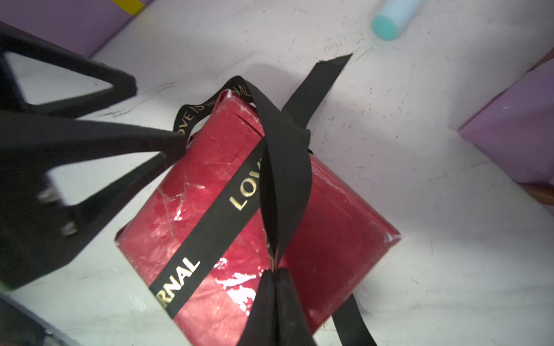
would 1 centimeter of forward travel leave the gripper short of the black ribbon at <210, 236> yes
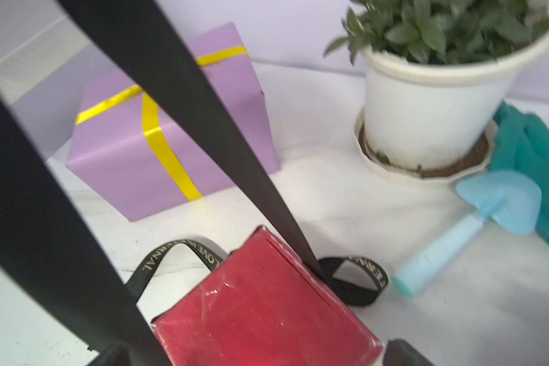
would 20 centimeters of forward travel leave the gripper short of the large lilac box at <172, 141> yes
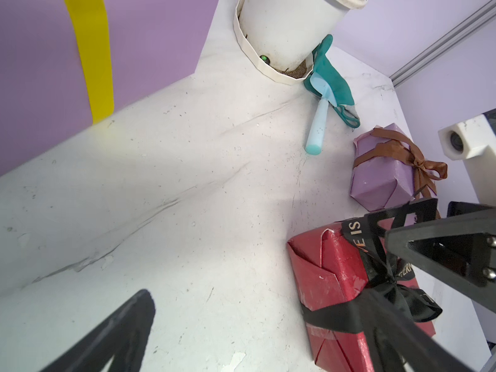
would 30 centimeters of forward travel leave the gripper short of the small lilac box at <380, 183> no
